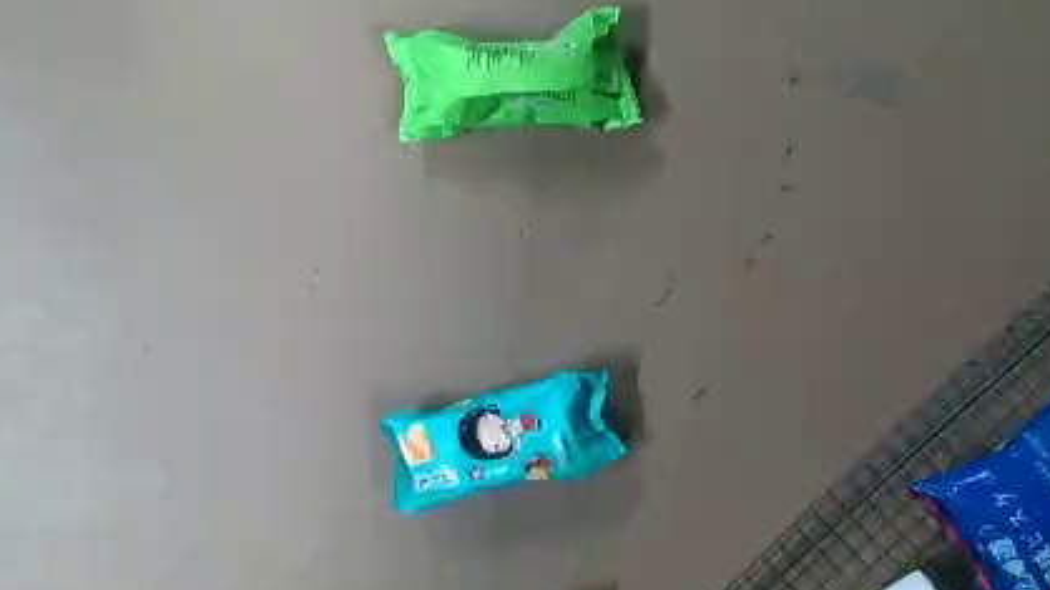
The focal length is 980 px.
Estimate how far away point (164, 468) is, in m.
0.56
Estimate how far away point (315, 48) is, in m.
0.52
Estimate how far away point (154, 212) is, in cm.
53.8
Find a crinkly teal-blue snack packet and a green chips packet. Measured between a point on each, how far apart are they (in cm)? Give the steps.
Crinkly teal-blue snack packet: pixel (546, 430), depth ≈ 50.8 cm
Green chips packet: pixel (566, 79), depth ≈ 46.8 cm
Gap across the image ≈ 17.0 cm
Depth gap = 50.8 - 46.8 = 4.0 cm
Straight-line distance = sqrt(gap across the image^2 + depth gap^2) = sqrt(17.0^2 + 4.0^2) = 17.5 cm
